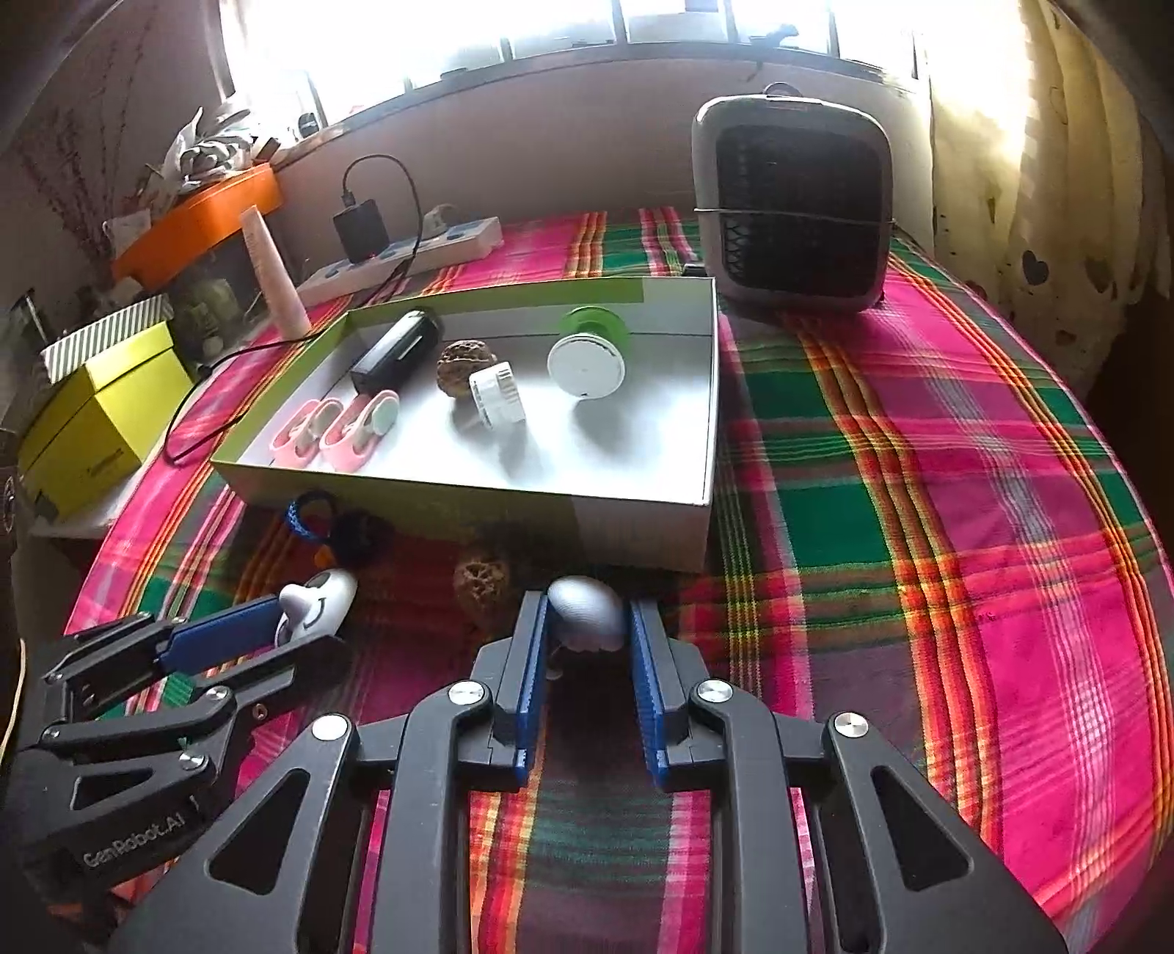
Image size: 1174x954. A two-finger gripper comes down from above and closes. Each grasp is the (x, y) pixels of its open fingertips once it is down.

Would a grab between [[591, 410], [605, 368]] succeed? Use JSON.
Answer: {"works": true}

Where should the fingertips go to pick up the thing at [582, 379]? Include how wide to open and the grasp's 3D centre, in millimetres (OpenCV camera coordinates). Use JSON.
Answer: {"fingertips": [[534, 387], [647, 388]], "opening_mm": 52, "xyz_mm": [2, -47, 199]}

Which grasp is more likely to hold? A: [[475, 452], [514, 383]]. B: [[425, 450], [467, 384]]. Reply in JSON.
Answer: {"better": "A", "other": "misses"}

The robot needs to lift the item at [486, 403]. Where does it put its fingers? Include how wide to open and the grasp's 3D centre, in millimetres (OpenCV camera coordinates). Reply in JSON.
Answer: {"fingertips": [[470, 398], [531, 448]], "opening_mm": 54, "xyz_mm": [-38, -32, 196]}

